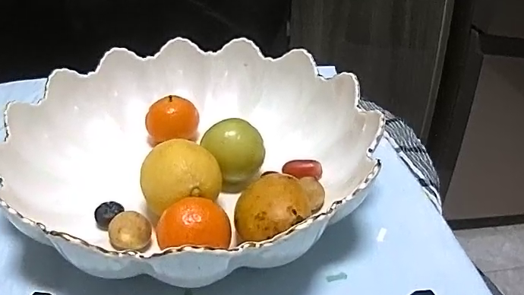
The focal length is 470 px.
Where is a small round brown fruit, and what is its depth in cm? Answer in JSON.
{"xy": [130, 232], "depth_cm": 28.7}
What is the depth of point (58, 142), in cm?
37.3
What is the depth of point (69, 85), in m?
0.396
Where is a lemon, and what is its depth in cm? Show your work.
Position in the image: (180, 169)
Edges: (140, 184), (217, 163)
Span in the image = sqrt((217 - 140)^2 + (184 - 163)^2) = 80 px
True span: about 5.2 cm
Distance = focal length * true span / span in the image = 470 * 5.2 / 80 = 30.6 cm
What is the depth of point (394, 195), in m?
0.344
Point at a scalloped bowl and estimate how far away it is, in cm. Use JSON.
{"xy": [74, 149], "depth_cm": 38.2}
